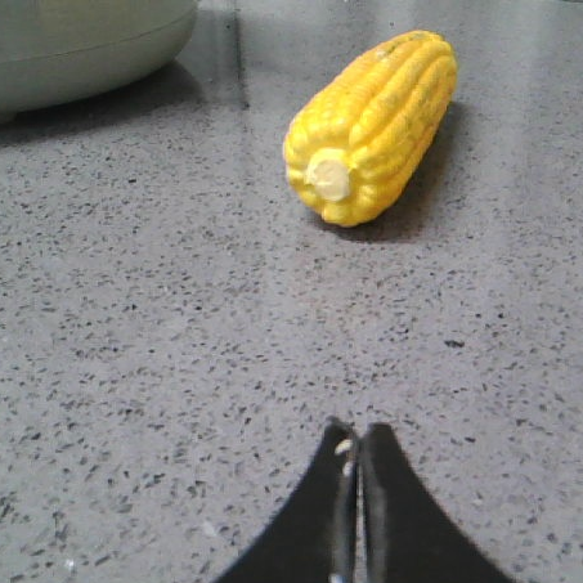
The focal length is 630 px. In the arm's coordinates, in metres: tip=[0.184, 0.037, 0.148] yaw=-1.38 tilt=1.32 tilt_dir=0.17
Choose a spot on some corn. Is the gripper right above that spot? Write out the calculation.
Corn: pixel (372, 124)
Going straight down, the gripper lands at: (357, 575)
Gap right in the picture ≈ 0.006 m
Gap up in the picture ≈ 0.146 m
Picture right, in the arm's axes = (cos(yaw), sin(yaw)) = (cos(-1.38), sin(-1.38)) = (0.190, -0.982)
Picture up, in the arm's axes = (-sin(yaw), cos(yaw)) = (0.982, 0.190)
Move = gap right × picture right + gap up × picture up = 0.006 × (0.190, -0.982) + 0.146 × (0.982, 0.190) = (0.145, 0.022) m
New position = tip + move = (0.184, 0.037) + (0.145, 0.022) = (0.329, 0.059) m
Distance to move = √(0.145² + 0.022²) = 0.147 m
Lined up (within 0.02 m)? 0.147 ≥ 0.02, so no
